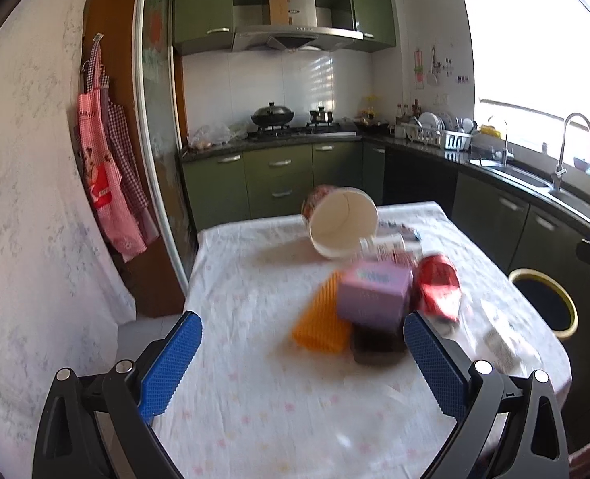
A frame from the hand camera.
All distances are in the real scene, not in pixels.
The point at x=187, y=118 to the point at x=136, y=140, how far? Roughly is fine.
approx. 110 centimetres
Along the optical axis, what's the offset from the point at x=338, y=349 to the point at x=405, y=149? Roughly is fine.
approx. 98 centimetres
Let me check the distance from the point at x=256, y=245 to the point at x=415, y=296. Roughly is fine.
approx. 34 centimetres
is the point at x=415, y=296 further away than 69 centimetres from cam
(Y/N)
N
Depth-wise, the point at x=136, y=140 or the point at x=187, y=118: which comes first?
the point at x=136, y=140
